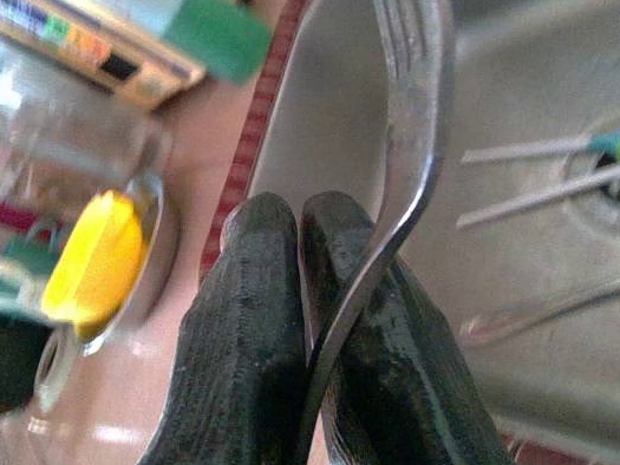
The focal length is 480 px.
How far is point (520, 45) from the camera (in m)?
0.365
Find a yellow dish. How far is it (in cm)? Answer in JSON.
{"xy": [92, 280], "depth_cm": 37.1}
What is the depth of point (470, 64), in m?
0.395
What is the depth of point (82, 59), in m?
0.467
